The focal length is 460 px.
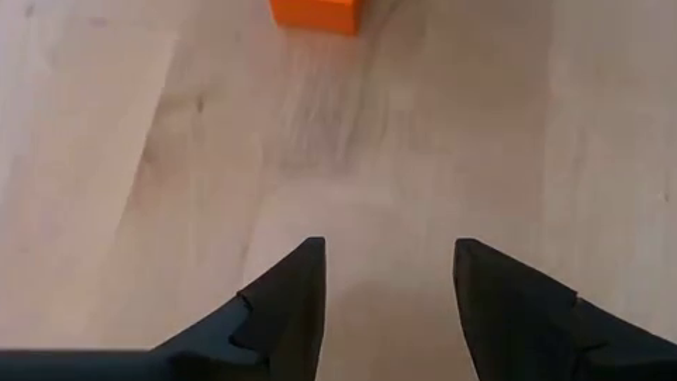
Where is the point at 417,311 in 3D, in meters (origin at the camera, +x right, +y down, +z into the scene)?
(0.025, 0.038, 0.143)

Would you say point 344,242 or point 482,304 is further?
point 344,242

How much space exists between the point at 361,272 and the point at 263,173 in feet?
0.156

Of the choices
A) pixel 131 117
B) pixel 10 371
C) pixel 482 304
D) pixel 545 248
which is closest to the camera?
pixel 10 371

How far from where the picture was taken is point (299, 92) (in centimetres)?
16.7

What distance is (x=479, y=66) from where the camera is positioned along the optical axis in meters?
0.165

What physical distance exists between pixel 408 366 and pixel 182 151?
106 millimetres

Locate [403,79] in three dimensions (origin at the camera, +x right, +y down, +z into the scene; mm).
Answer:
(24, -40, 165)

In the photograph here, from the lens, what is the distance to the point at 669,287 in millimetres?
140

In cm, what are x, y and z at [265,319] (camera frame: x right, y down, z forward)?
(-1.1, 1.9, 6.8)

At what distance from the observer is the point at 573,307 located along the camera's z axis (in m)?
0.070

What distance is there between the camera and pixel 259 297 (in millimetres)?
75

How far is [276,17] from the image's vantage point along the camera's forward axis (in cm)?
17.1

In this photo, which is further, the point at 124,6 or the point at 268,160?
the point at 124,6

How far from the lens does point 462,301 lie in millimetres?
99

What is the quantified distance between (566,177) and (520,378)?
9.8cm

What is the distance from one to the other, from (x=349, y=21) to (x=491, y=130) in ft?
0.209

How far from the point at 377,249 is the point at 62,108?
12.8 cm

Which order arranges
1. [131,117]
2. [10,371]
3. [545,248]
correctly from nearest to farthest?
1. [10,371]
2. [545,248]
3. [131,117]

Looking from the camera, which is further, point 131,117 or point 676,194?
point 131,117

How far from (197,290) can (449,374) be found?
0.084 metres

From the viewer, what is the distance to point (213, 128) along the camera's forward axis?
16.5cm

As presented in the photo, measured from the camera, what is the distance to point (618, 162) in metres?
0.151
